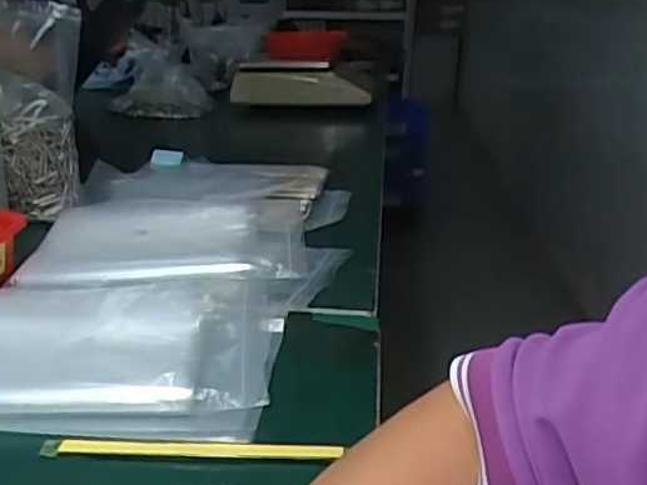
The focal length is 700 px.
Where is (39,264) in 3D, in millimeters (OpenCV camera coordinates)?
(-265, 20, 635)

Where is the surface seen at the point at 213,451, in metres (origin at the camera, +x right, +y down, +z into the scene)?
(-0.068, 0.129, 0.426)

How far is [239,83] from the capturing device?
4.951 feet

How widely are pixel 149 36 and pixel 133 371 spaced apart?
186.2 cm

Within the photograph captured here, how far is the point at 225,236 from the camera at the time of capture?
67.3 centimetres

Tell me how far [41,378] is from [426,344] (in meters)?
1.94

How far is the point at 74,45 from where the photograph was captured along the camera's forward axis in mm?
806

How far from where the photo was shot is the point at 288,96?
1551 millimetres

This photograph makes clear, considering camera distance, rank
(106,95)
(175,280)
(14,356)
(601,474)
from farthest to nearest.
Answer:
(106,95)
(175,280)
(14,356)
(601,474)

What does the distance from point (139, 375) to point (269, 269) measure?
0.596 feet

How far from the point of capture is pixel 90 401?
453 millimetres

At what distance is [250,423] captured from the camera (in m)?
0.45

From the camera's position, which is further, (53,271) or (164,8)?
(164,8)

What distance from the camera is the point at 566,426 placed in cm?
26.9

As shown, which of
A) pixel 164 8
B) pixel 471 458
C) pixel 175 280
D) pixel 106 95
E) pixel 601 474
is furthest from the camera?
pixel 164 8

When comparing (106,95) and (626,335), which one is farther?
(106,95)

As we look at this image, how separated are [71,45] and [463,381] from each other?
2.153ft

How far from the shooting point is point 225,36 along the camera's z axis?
6.233 ft

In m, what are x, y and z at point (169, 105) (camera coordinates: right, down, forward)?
(-0.331, -0.295, 1.484)

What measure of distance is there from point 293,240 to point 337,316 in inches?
6.59

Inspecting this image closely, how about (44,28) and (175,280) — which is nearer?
(175,280)

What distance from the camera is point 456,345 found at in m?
2.46

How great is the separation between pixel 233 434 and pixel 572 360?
8.89 inches
